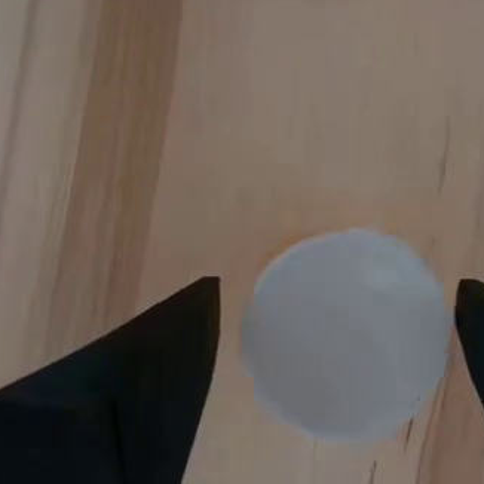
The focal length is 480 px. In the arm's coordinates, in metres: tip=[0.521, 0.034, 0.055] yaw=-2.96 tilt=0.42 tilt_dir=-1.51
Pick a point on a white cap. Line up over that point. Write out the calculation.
White cap: pixel (345, 334)
Spot straight below the gripper: (348, 305)
Offset right in the image ~ -0.002 m
Offset up in the image ~ -0.005 m
Image right, in the arm's axes = (cos(yaw), sin(yaw)) = (cos(-2.96), sin(-2.96)) = (-0.984, -0.181)
Image up, in the arm's axes = (-sin(yaw), cos(yaw)) = (0.181, -0.984)
Move = offset right * image right + offset up * image up = -0.002 * (-0.984, -0.181) + (-0.005) * (0.181, -0.984) = (0.001, 0.005) m
Target = tip + move = (0.521, 0.034) + (0.001, 0.005) = (0.522, 0.039) m
Length of the move = sqrt(0.001**2 + 0.005**2) = 0.005 m
Lined up already (within 0.02 m)? 0.005 < 0.02, so yes
